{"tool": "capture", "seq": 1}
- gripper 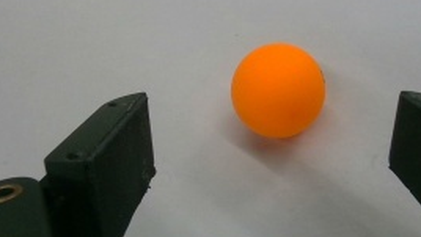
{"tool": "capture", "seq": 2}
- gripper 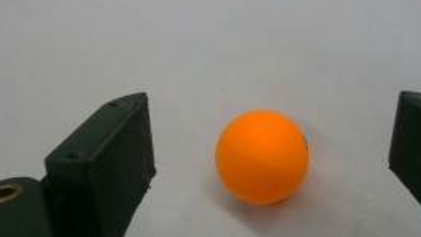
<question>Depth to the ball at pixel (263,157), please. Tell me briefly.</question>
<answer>Close to 13.3 cm.</answer>
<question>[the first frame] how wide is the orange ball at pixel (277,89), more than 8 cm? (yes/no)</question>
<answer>no</answer>
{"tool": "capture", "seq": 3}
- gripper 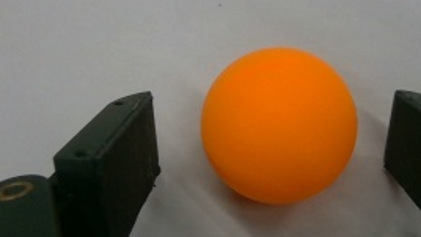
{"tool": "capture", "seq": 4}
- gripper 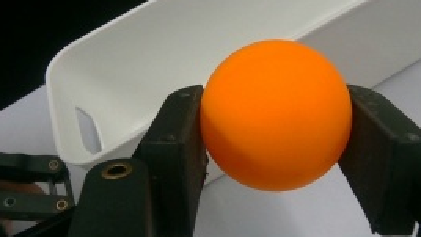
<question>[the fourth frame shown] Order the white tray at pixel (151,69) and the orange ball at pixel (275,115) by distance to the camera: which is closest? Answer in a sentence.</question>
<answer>It looks like the orange ball is nearer.</answer>
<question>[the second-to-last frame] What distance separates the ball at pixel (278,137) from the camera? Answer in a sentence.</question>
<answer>The camera is 7.6 cm from the ball at pixel (278,137).</answer>
